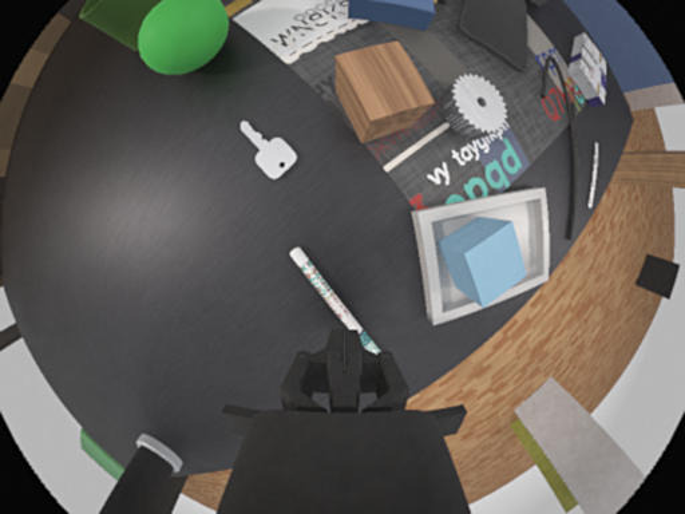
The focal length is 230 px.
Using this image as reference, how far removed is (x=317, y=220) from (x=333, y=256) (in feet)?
0.083

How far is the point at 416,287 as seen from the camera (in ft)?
0.509

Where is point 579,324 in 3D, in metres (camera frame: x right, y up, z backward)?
(1.631, -0.464, -0.955)

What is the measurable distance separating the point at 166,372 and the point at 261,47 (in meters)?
0.305

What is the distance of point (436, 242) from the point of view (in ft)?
0.477

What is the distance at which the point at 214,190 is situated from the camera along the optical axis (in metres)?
0.138

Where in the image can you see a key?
[270,153]

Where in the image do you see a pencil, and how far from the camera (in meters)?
(331, 297), 0.148 meters

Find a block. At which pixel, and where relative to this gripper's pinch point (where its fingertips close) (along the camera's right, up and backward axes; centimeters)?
(394, 12), offset (3.5, 22.7, 4.3)

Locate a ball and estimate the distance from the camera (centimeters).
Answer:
(193, 47), 8.0 centimeters

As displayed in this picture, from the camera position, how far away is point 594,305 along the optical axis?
93.3 cm

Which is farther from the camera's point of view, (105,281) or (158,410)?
(158,410)

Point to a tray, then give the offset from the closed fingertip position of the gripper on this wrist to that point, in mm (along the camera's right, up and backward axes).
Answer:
[526,229], offset (145, 77, -5)

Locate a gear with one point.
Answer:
(467,107)

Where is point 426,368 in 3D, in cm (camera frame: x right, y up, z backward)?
(7.0, -9.4, -17.2)

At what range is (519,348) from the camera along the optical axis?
951 millimetres

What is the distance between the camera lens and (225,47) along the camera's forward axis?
112 mm

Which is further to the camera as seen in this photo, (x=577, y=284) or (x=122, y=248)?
(x=577, y=284)

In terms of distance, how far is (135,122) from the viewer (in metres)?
0.120

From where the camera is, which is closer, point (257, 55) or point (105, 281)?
point (257, 55)

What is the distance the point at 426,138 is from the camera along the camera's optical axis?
0.133m

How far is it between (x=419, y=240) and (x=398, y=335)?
72 millimetres

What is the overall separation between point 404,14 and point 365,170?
0.421 ft
